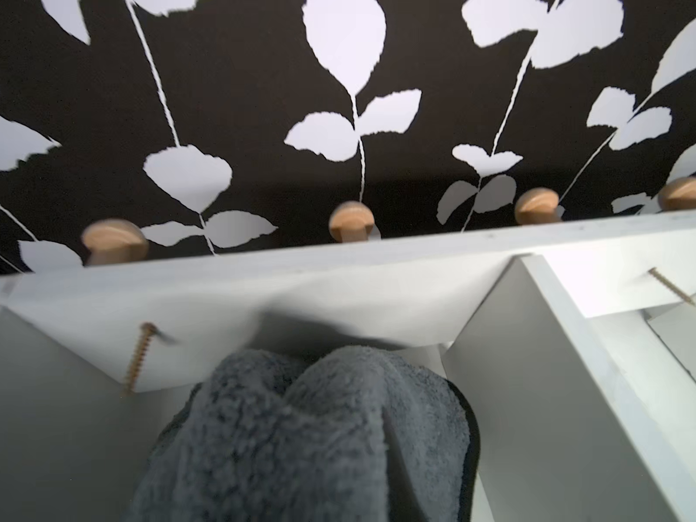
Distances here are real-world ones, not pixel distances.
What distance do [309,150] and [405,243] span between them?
11.53 inches

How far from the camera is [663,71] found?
34.7 centimetres

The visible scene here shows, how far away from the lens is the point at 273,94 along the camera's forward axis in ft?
1.03

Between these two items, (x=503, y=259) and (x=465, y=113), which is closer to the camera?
(x=503, y=259)

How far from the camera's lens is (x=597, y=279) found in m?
0.14

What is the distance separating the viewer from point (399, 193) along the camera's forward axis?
1.462 feet

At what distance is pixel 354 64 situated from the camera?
302 millimetres

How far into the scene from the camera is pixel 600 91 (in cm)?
35.7

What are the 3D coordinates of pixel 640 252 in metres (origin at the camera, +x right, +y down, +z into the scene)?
(0.142, -0.004, 0.134)

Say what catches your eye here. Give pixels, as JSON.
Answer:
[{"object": "cloth", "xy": [305, 429]}]

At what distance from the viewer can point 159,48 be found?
275mm

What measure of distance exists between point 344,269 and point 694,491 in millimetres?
110

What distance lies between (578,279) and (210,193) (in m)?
0.41

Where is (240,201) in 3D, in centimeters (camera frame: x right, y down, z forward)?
(-15.0, -7.9, 41.9)

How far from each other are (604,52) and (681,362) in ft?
1.06

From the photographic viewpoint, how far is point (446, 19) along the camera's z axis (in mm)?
280

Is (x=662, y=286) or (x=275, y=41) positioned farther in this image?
(x=275, y=41)

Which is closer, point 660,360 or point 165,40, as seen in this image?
point 660,360
